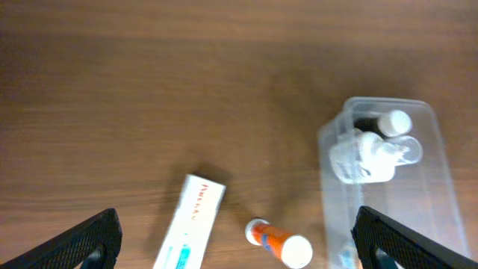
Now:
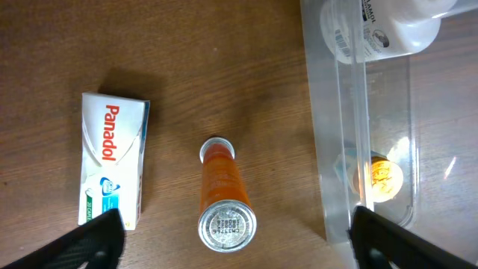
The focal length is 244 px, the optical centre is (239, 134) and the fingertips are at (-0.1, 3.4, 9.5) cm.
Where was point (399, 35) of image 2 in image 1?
[376, 171]
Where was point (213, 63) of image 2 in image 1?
[264, 169]
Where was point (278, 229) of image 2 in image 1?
out of view
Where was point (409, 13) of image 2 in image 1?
[380, 161]
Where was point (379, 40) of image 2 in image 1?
[365, 171]
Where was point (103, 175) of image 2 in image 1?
[185, 232]
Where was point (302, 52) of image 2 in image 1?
[318, 172]
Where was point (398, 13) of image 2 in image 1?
[375, 161]
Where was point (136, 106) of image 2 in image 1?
[218, 187]
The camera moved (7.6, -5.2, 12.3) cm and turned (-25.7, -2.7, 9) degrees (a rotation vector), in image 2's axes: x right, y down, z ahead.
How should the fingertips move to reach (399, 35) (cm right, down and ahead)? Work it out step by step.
In image 1: (376, 171)
Lens distortion: small
Without the rotation = (376, 171) rotated by (25.7, 2.7, -9) degrees = (395, 33)
Shift in x = 395 − 399 = -4 px, too small to triangulate
Estimated depth ≈ 14.8 cm
Right of the camera = (x − centre x) × depth ÷ focal length = (399 − 239) × 14.8 ÷ 244 = 9.7 cm
Down from the camera = (y − centre y) × depth ÷ focal length = (35 − 134) × 14.8 ÷ 244 = -6.0 cm
Offset = (right, down, depth) − fingertips = (9.7, -6.0, 14.8) − (-0.1, 3.4, 9.5) = (9.8, -9.4, 5.3) cm
If I closed now, would that point be between the fingertips? no
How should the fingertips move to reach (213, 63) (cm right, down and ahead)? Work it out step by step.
In image 1: (264, 169)
Lens distortion: small
Without the rotation = (264, 169) rotated by (25.7, 2.7, -9) degrees = (274, 52)
Shift in x = 274 − 213 = 61 px
Pixels from centre = 274 − 239 = 35 px
Depth = (focal length × move right − pixels from centre × move ahead) ÷ shift = (244 × 7.6 − 35 × 12.3) ÷ 61 = (1854.4 − 430.5) ÷ 61 = 1423.9 ÷ 61 = 23.3 cm
Right of the camera = (x − centre x) × depth ÷ focal length = (213 − 239) × 23.3 ÷ 244 = -2.5 cm
Down from the camera = (y − centre y) × depth ÷ focal length = (63 − 134) × 23.3 ÷ 244 = -6.8 cm
Offset = (right, down, depth) − fingertips = (-2.5, -6.8, 23.3) − (-0.1, 3.4, 9.5) = (-2.4, -10.2, 13.8) cm
If I closed now, would that point be between the fingertips? no
